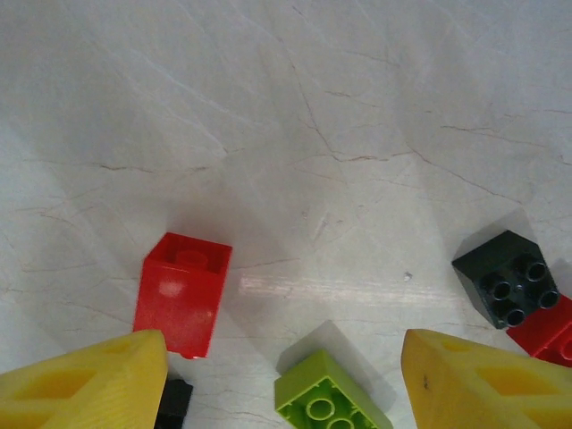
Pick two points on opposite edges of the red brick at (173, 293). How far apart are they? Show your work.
Actual size ~ 3.1 cm
Endpoints: (139, 286), (219, 304)
Size in the image = sqrt((219 - 139)**2 + (304 - 286)**2) = 82 px
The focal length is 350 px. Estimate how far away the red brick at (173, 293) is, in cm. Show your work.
Distance = focal length * actual size / size in the image = 350 * 3.1 / 82 = 13.2 cm
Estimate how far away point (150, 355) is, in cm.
8.3
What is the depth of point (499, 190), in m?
0.161
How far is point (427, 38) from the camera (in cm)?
14.1
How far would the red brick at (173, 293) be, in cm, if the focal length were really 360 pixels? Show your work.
Distance = focal length * actual size / size in the image = 360 * 3.1 / 82 = 13.6 cm
